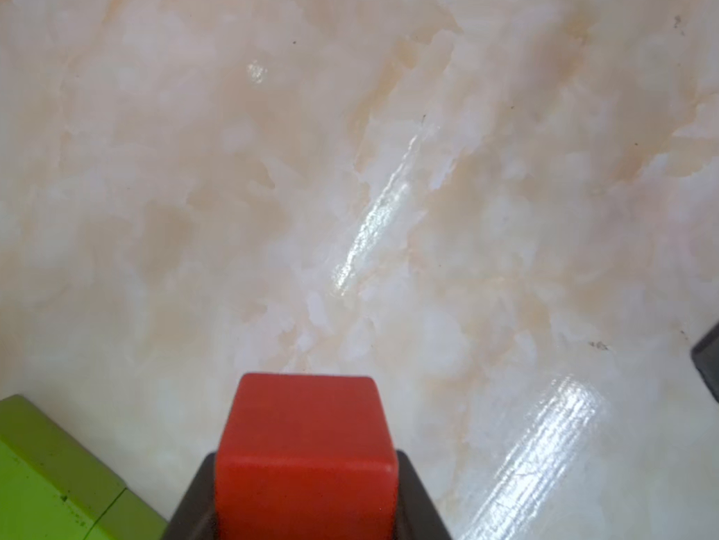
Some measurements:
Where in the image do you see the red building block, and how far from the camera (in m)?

<304, 522>, 0.079 m

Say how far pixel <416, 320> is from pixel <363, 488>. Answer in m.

0.131 m

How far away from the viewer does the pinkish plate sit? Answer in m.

not in frame

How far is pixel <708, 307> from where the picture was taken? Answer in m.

0.220 m

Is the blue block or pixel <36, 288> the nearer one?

not in view

